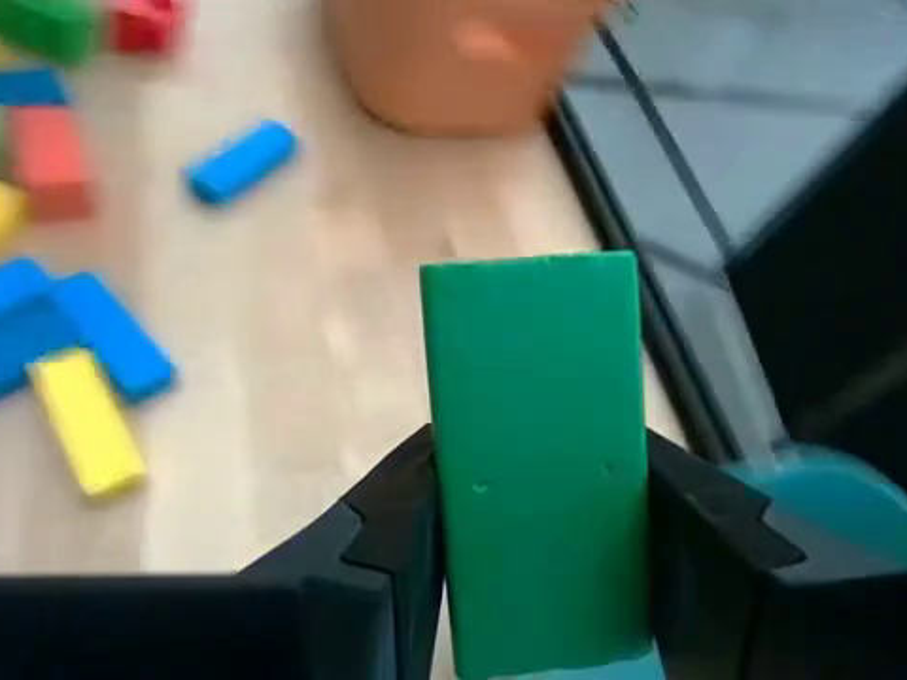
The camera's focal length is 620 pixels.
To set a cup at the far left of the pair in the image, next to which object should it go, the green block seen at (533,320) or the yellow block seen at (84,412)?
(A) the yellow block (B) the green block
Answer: (A) the yellow block
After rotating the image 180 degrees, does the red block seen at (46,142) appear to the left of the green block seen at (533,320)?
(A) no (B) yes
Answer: (A) no
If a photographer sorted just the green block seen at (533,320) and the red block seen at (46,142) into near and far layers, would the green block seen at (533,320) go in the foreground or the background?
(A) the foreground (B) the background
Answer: (A) the foreground
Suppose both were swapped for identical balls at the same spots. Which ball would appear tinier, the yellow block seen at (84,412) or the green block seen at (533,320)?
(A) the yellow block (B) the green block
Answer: (A) the yellow block
